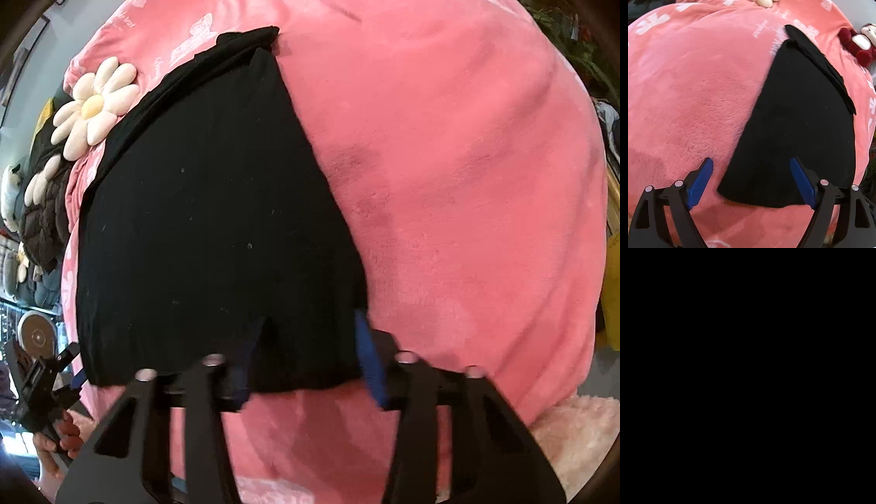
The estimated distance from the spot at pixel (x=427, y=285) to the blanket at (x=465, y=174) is 7.4 cm.
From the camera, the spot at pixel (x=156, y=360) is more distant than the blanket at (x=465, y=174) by 2.9 cm.
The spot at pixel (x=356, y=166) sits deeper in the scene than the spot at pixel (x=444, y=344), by 3.9 cm.
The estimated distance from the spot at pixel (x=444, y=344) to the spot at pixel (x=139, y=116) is 47.7 cm.
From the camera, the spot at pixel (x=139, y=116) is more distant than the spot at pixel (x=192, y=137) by 6.7 cm.
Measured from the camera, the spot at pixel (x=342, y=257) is 12.7 cm away.
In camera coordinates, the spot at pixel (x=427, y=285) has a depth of 11.2 cm.
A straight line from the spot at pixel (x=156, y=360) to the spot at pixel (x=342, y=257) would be 16.6 cm long.
